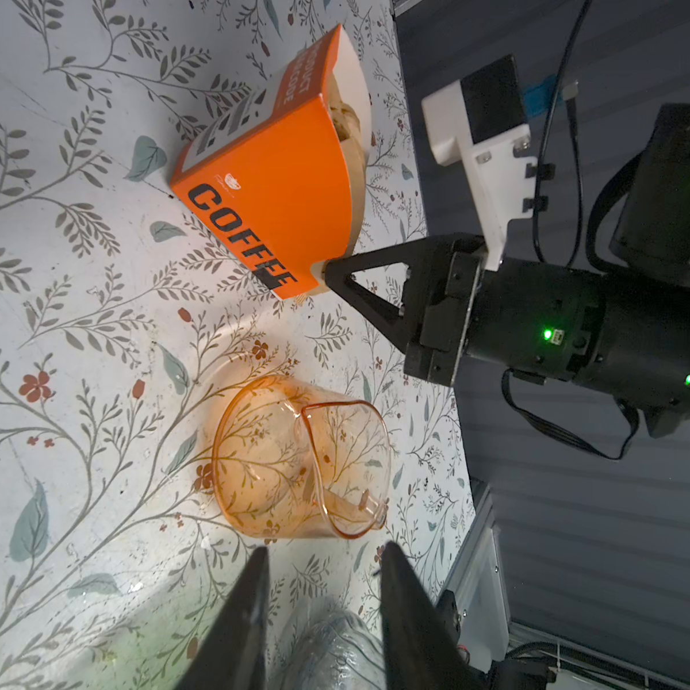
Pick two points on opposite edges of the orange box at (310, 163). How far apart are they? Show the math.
Real span: about 11.9 cm
Edge pixels: (225, 246), (369, 107)
Apparent span = sqrt((369 - 225)^2 + (246 - 107)^2) = 200 px
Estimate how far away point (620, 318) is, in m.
0.18
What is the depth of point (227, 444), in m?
0.26
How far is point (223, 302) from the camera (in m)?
0.27
